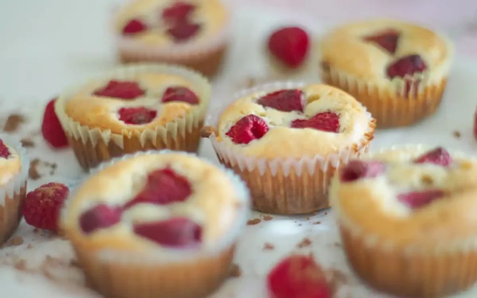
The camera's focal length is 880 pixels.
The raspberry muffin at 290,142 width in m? approximately 0.070 meters
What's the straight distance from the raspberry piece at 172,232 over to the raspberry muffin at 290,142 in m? approximately 0.080 meters
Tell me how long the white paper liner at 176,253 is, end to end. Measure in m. approximately 0.068 meters
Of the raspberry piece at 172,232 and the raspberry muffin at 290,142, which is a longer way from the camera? the raspberry muffin
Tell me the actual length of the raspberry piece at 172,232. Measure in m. approximately 0.025 meters
